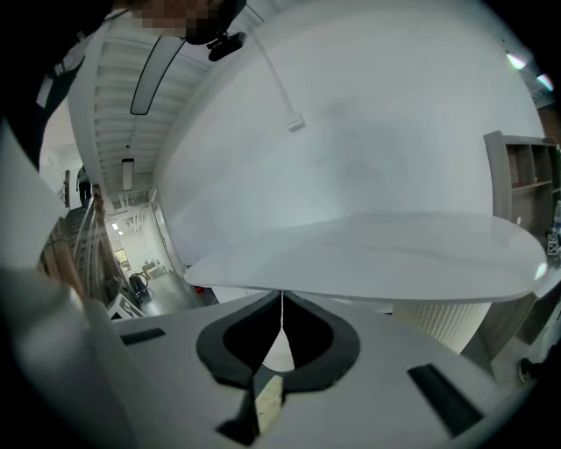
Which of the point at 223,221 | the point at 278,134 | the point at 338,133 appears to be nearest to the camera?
the point at 338,133

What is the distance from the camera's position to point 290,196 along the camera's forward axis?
769 mm

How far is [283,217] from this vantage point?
2.708ft

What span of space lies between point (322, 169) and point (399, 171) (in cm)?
37.7

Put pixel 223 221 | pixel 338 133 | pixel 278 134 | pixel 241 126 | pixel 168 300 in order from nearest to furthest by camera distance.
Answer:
pixel 338 133
pixel 278 134
pixel 241 126
pixel 223 221
pixel 168 300

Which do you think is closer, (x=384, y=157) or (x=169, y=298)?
(x=384, y=157)

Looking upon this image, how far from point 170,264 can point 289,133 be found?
4.189 metres

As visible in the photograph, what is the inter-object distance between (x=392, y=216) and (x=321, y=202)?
0.367 metres

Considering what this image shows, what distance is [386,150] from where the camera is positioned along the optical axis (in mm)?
470

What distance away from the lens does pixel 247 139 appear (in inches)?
31.77

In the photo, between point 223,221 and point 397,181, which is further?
point 223,221

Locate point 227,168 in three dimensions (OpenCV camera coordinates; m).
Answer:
(-0.434, -0.442, 0.961)

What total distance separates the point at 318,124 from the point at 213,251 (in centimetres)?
149.9

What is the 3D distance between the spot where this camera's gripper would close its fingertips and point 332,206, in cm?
64.1

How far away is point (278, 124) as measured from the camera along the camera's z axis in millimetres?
682

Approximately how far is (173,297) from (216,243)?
71.31 inches

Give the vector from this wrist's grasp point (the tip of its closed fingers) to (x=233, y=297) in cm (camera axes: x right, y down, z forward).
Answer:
(-17.5, 22.2, 33.7)

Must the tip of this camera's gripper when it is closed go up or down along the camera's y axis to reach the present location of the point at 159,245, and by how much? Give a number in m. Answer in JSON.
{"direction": "down", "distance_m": 0.589}

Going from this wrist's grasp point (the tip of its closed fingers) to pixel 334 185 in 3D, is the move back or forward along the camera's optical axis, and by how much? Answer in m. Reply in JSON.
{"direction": "forward", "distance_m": 0.529}

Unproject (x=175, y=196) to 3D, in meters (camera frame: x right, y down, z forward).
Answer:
(-1.576, -0.409, 1.631)

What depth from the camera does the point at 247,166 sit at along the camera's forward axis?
86.1 centimetres

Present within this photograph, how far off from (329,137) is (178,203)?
2035 millimetres

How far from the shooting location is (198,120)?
1015 mm

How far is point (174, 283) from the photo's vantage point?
2.384m

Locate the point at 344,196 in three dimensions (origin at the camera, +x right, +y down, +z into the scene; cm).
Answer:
(31.7, -14.0, 62.5)

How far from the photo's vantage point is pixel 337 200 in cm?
64.9

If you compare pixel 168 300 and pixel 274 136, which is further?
pixel 168 300
